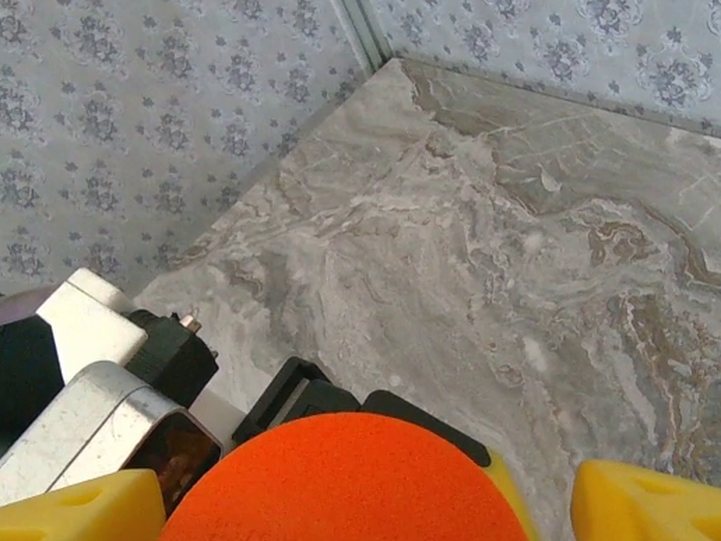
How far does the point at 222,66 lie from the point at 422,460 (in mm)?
704

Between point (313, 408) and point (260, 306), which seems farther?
point (260, 306)

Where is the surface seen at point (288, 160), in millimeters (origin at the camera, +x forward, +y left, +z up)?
(713, 94, 143)

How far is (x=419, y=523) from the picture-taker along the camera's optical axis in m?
0.065

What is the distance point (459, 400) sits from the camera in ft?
1.376

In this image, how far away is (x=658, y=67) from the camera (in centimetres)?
48.1

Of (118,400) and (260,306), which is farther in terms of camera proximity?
(260,306)

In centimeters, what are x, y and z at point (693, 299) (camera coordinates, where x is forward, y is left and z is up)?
(39.2, -24.2, -2.1)

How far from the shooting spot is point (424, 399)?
1.419 feet

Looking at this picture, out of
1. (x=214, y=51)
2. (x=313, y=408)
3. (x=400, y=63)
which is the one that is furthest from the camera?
(x=400, y=63)

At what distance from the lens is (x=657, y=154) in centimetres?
48.2

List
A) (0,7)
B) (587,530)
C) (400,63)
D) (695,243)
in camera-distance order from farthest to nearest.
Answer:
(400,63)
(0,7)
(695,243)
(587,530)

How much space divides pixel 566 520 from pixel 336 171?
45.1 centimetres

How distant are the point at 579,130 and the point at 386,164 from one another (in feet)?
0.679

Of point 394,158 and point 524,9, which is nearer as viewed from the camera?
point 524,9

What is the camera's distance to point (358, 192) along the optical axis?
61.7cm

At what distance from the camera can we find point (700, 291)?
0.394 meters

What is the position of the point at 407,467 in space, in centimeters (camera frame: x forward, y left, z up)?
(7.0, -0.6, -2.6)

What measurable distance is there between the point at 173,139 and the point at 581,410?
565 mm

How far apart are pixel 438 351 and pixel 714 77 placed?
320mm

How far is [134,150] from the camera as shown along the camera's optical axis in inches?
26.24

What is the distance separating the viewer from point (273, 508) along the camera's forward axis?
0.221 feet

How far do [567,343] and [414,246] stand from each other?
180 mm
